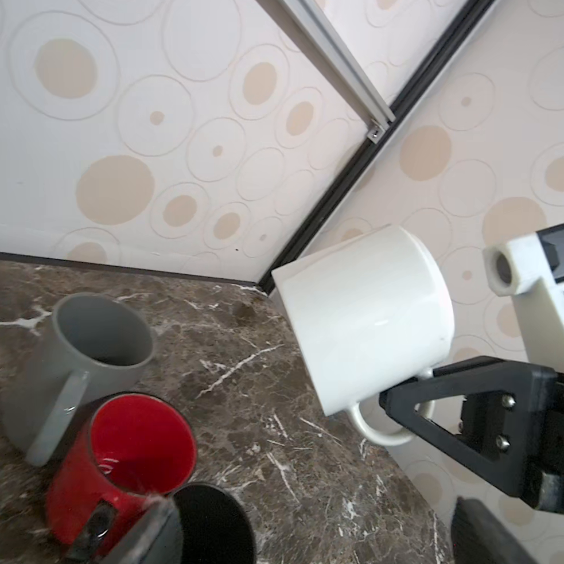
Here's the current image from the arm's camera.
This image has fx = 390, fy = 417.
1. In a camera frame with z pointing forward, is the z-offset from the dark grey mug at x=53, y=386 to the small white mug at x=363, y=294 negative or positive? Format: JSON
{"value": "negative"}
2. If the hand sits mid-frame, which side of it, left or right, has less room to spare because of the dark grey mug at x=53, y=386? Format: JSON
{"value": "left"}
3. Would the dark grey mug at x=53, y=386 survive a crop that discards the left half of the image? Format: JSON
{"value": "no"}
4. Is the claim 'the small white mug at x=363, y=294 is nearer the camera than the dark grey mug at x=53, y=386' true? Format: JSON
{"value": "yes"}
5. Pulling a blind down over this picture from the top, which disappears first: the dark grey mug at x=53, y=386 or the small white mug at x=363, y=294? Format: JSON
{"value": "the small white mug"}
